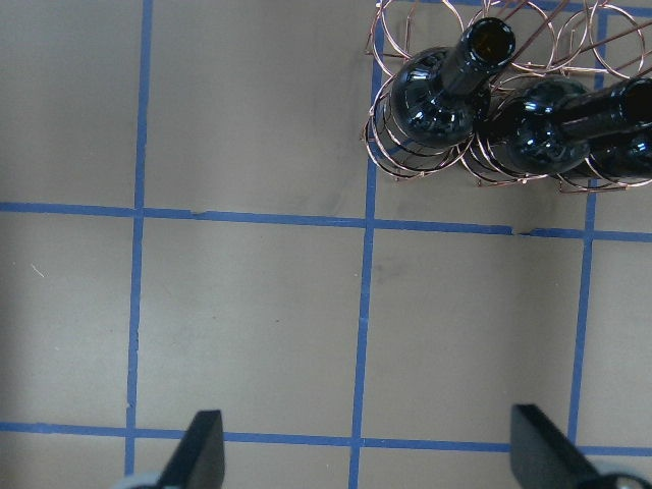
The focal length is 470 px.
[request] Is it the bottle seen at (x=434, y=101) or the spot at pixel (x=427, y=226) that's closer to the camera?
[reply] The bottle seen at (x=434, y=101)
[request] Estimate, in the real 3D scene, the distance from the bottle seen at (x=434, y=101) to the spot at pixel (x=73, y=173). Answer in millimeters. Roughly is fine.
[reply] 384 mm
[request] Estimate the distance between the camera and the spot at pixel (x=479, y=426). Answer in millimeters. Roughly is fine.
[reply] 517 mm
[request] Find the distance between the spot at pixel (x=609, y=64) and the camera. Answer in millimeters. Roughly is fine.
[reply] 499 mm
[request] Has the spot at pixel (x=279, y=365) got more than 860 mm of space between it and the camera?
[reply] No
